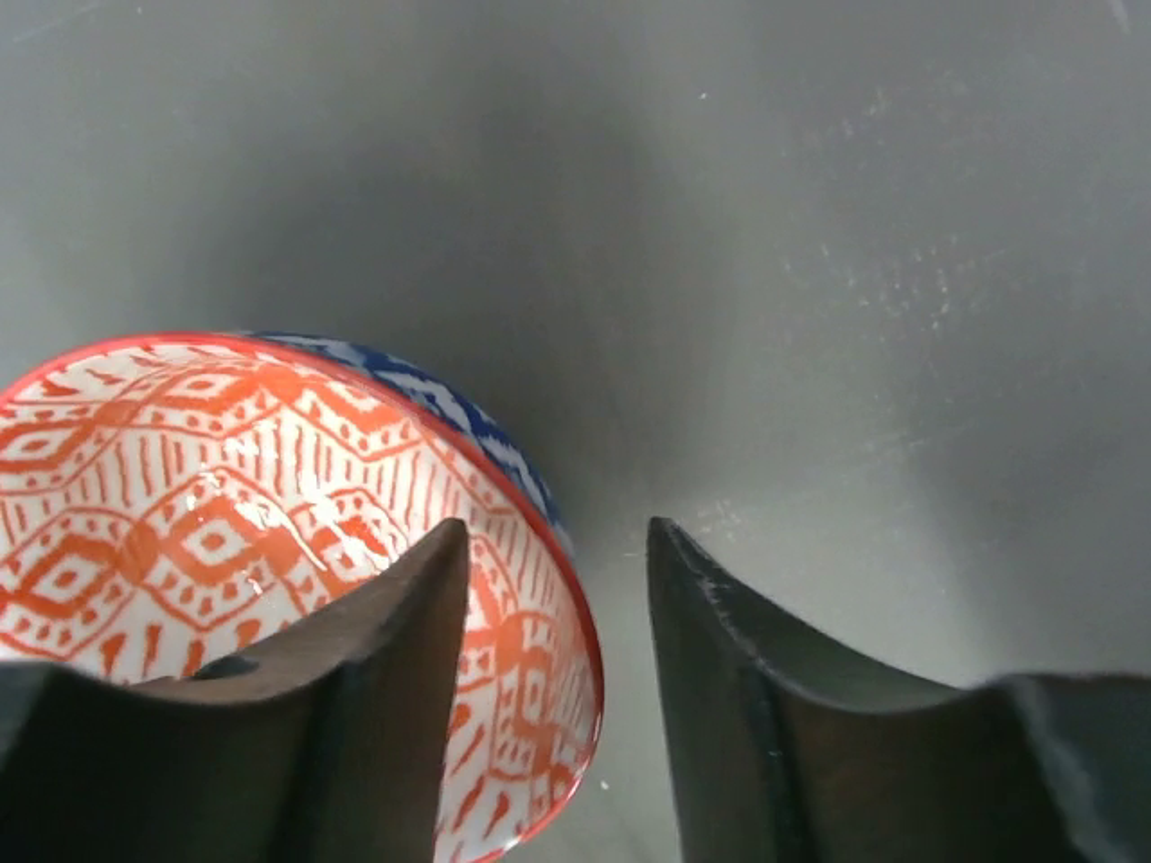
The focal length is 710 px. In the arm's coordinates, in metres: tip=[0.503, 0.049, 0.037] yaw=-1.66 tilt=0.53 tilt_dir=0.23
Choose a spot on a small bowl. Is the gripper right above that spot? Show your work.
Small bowl: pixel (205, 486)
Going straight down, the gripper lands at: (570, 502)
Offset right in the image ~ -0.079 m
Offset up in the image ~ 0.005 m
Image right, in the arm's axes = (cos(yaw), sin(yaw)) = (cos(-1.66), sin(-1.66)) = (-0.089, -0.996)
Image up, in the arm's axes = (-sin(yaw), cos(yaw)) = (0.996, -0.089)
Move = offset right * image right + offset up * image up = -0.079 * (-0.089, -0.996) + 0.005 * (0.996, -0.089) = (0.012, 0.078) m
New position = tip + move = (0.503, 0.049) + (0.012, 0.078) = (0.515, 0.127) m
Distance to move = sqrt(0.012**2 + 0.078**2) = 0.079 m
Lined up (within 0.02 m)? 0.079 >= 0.02, so no
